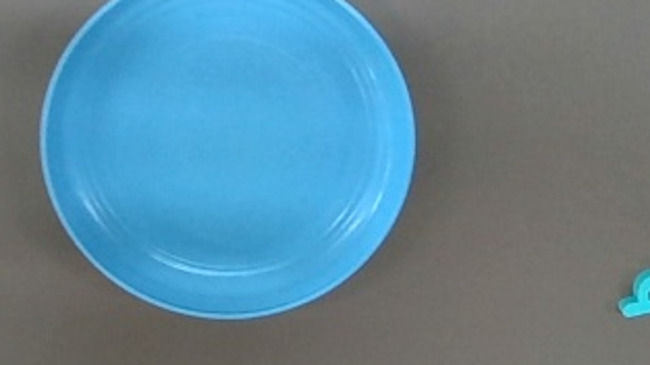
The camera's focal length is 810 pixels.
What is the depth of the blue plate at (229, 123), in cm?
42.7
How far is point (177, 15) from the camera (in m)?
0.42
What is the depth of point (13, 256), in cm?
47.3
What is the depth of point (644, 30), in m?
0.43
